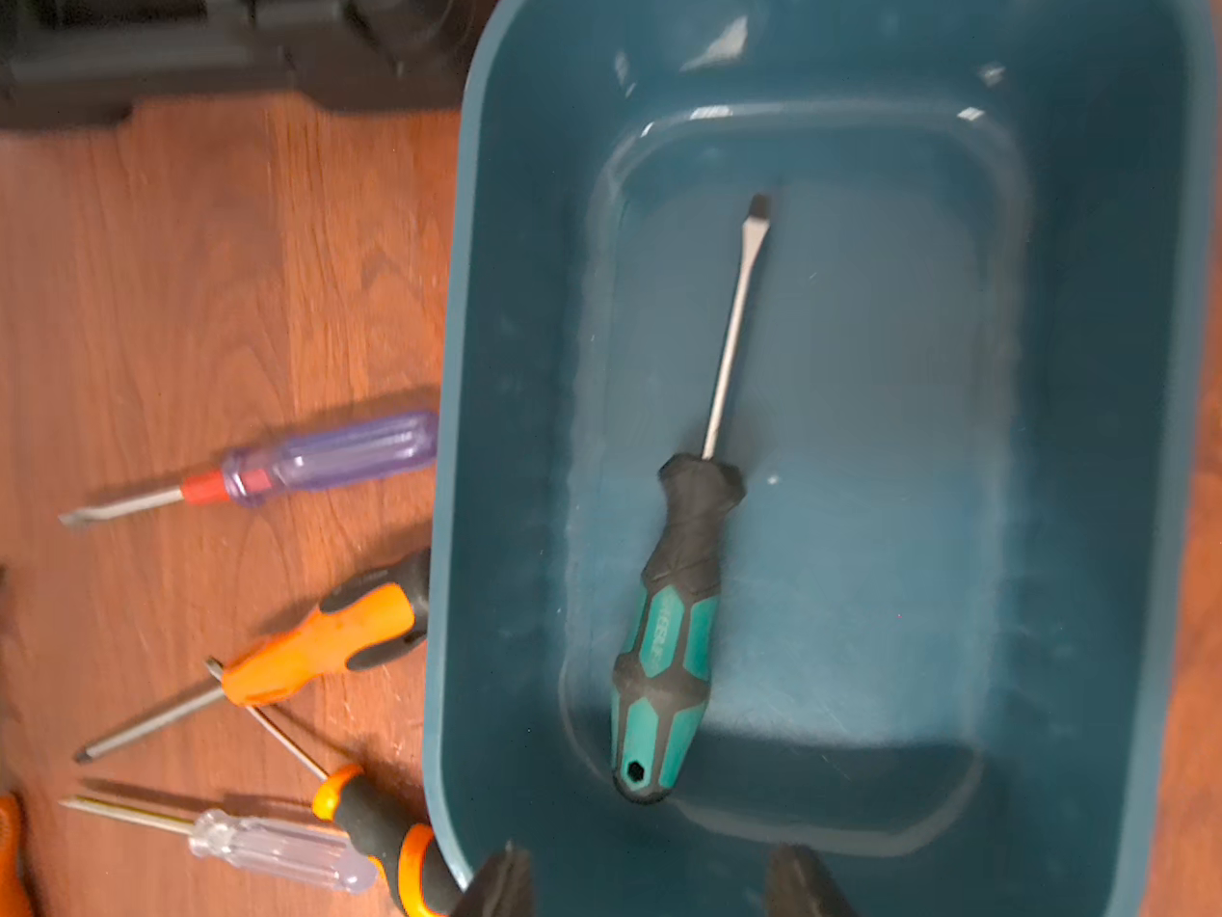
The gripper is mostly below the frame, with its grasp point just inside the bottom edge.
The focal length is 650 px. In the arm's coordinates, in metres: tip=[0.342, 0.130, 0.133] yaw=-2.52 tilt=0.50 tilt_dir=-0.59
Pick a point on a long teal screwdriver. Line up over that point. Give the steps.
Long teal screwdriver: pixel (663, 665)
Spot straight below the gripper: (735, 693)
Gap right in the picture ~ -0.018 m
Gap up in the picture ~ 0.012 m
Picture right, in the arm's axes = (cos(yaw), sin(yaw)) = (cos(-2.52), sin(-2.52)) = (-0.813, -0.582)
Picture up, in the arm's axes = (-sin(yaw), cos(yaw)) = (0.582, -0.813)
Move = gap right * picture right + gap up * picture up = -0.018 * (-0.813, -0.582) + 0.012 * (0.582, -0.813) = (0.022, 0.001) m
New position = tip + move = (0.342, 0.130) + (0.022, 0.001) = (0.364, 0.131) m
Length of the move = sqrt(0.022**2 + 0.001**2) = 0.022 m
Lined up to begin with (within 0.02 m)? 0.022 >= 0.02, so no
